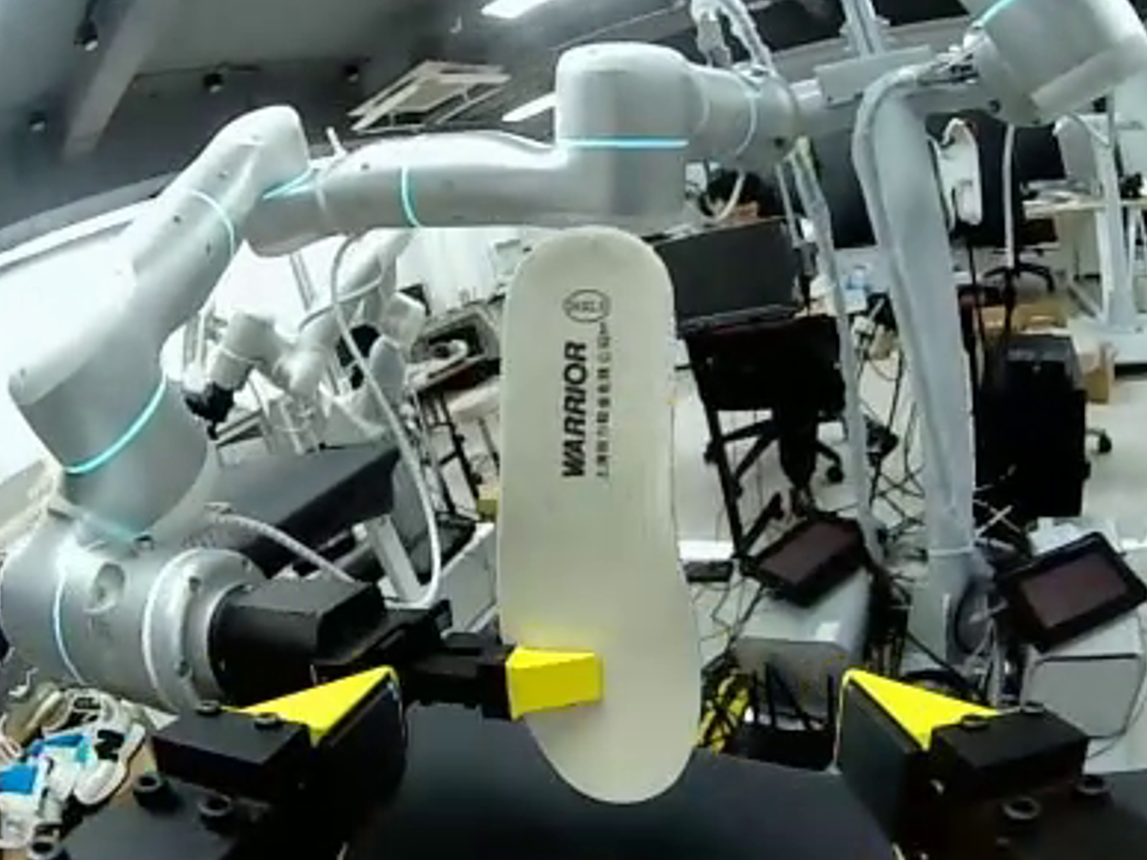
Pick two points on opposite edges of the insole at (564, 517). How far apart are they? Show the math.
Actual size ≈ 6.9 cm
Edges: (502, 522), (672, 509)
Apparent size = √((672 - 502)² + (522 - 509)²) = 170 px
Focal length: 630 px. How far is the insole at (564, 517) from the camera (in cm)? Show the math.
Distance from the camera = focal length · actual size / apparent size = 630 · 6.9 / 170 = 25.6 cm
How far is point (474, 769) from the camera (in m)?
0.414
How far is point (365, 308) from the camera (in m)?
1.608
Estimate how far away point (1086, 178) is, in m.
2.462
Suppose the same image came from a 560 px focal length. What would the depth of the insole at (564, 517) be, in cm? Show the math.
Distance from the camera = focal length · actual size / apparent size = 560 · 6.9 / 170 = 22.7 cm
